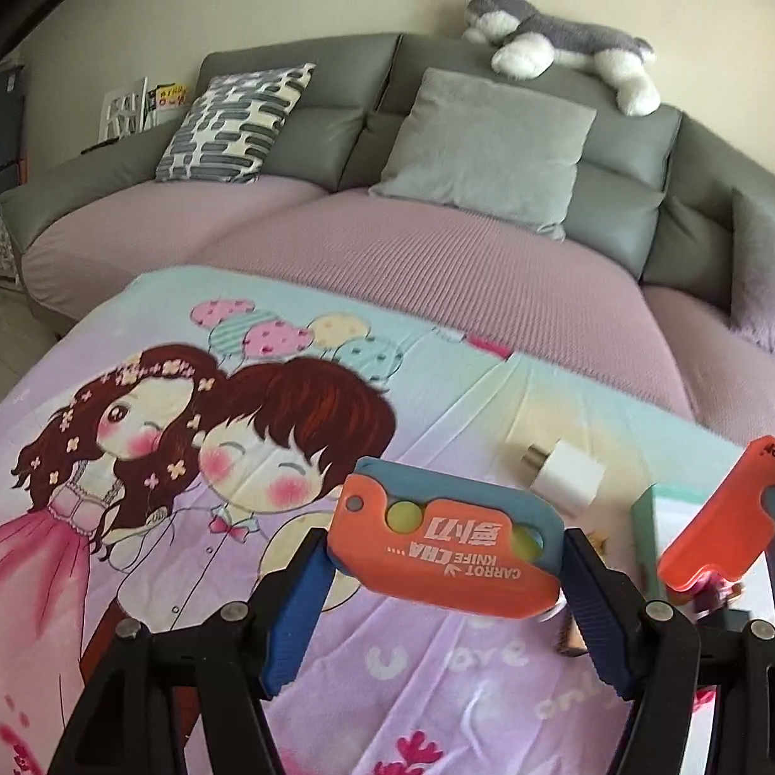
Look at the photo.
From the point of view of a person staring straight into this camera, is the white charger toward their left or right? left
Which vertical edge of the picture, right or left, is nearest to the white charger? right
